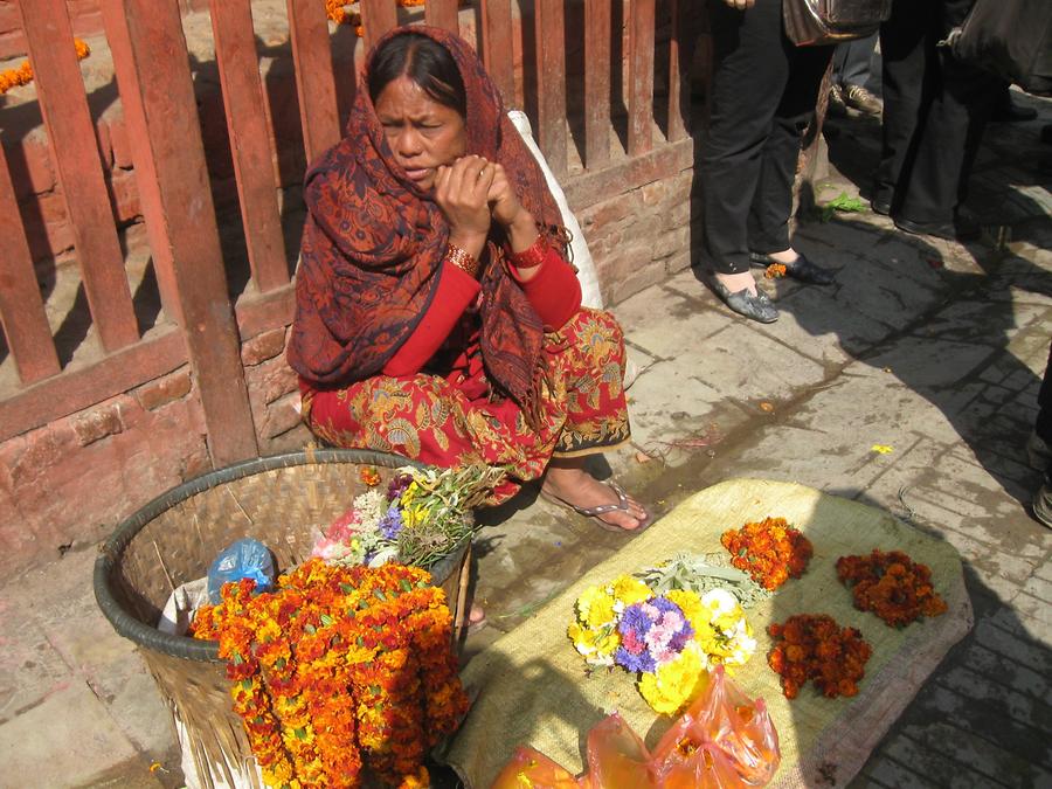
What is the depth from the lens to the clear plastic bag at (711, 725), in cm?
250.6
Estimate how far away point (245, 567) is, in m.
2.811
